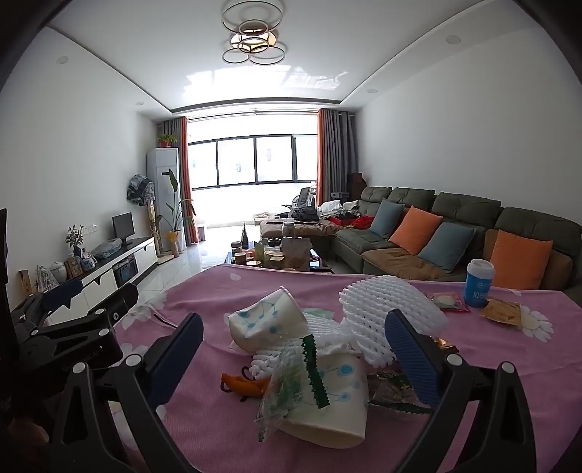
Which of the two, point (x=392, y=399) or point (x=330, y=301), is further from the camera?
point (x=330, y=301)
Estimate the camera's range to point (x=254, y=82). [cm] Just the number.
228
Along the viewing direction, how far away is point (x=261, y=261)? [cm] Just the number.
124
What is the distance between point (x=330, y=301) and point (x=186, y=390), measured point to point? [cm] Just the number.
25
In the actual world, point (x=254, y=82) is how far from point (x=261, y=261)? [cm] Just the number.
252
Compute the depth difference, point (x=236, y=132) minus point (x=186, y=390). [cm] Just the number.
399
